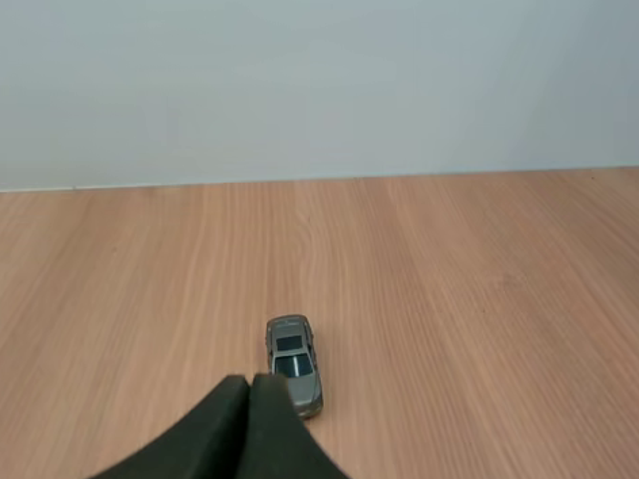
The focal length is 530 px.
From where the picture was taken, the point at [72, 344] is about 31.2 cm away.
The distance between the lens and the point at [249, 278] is 36.7 cm.
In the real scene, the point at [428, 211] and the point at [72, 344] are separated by 28.6 cm, point to point.
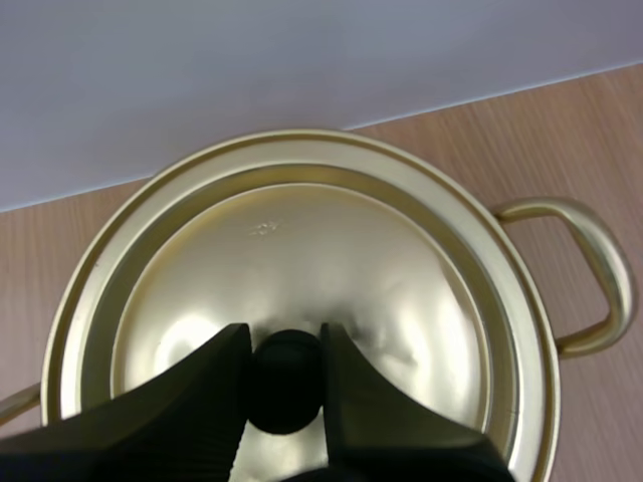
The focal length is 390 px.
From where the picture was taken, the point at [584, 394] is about 19.2 cm away.
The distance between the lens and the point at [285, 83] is 17.6 cm.
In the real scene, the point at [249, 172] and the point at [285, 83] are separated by 5.9 cm, point to point.
